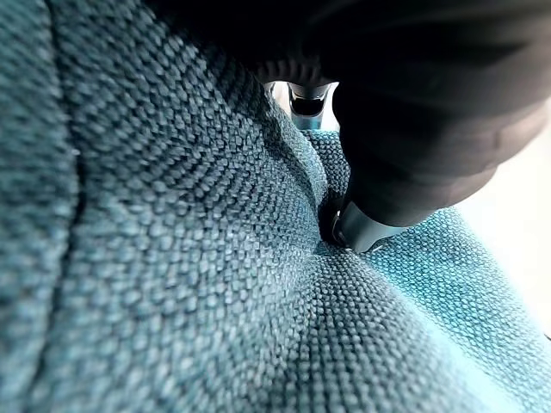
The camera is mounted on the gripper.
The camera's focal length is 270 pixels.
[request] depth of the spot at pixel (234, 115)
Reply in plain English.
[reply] 6.1cm or so.
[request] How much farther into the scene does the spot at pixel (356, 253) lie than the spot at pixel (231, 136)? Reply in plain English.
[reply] 4.1cm behind.
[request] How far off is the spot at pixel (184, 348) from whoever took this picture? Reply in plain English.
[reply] 4.7cm from the camera.
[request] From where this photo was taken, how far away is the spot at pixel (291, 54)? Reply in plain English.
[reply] Looks like 6.3cm.
